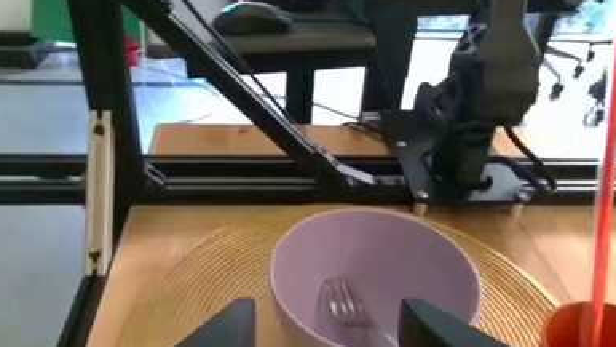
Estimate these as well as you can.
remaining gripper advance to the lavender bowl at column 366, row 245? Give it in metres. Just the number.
0.300

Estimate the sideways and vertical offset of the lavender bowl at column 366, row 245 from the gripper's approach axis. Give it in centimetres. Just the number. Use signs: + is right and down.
(+5.5, +10.7)

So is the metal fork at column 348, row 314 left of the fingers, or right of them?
right

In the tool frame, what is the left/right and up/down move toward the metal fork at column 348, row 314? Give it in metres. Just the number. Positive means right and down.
(+0.040, +0.158)

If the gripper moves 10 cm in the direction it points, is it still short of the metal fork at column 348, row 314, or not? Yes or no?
Yes.

